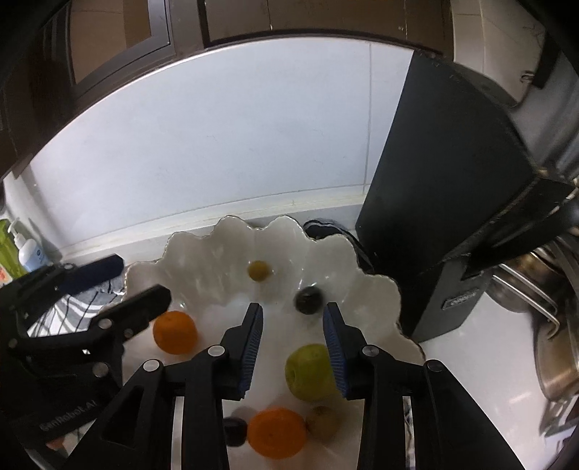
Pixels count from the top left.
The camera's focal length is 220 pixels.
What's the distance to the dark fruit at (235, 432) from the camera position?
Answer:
Estimated at 4.9 inches.
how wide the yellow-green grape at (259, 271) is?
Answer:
The yellow-green grape at (259, 271): about 0.9 inches.
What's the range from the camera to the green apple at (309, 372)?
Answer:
The depth is 5.5 inches.
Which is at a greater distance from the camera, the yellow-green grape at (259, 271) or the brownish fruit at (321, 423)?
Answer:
The yellow-green grape is the more distant one.
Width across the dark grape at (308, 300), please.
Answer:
Approximately 1.2 inches.
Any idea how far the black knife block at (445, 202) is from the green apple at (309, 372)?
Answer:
I'd say 5.5 inches.
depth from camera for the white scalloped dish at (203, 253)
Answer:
Somewhere near 9.0 inches.
